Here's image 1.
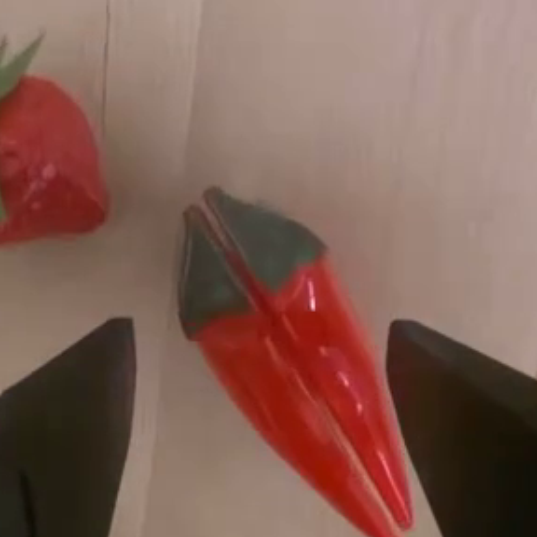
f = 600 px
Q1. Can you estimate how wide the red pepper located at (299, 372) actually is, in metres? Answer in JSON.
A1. {"estimate_m": 0.028}

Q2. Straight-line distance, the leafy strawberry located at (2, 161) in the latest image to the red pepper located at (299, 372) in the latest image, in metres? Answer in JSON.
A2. {"estimate_m": 0.064}

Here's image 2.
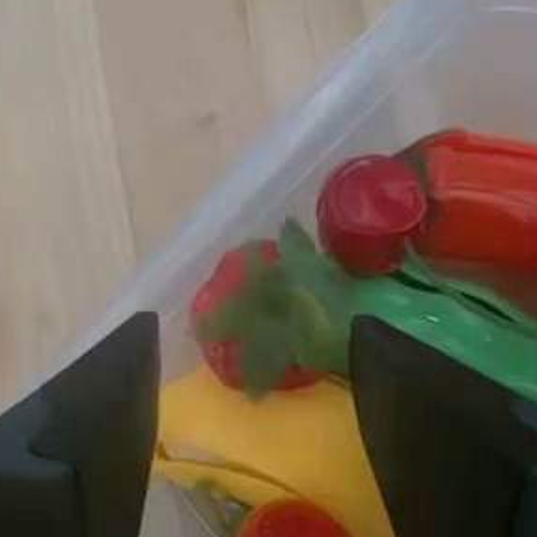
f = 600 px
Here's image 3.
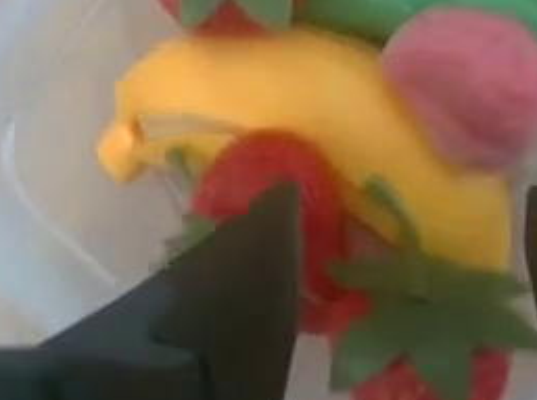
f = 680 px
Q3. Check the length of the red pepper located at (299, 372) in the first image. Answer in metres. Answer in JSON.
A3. {"estimate_m": 0.077}

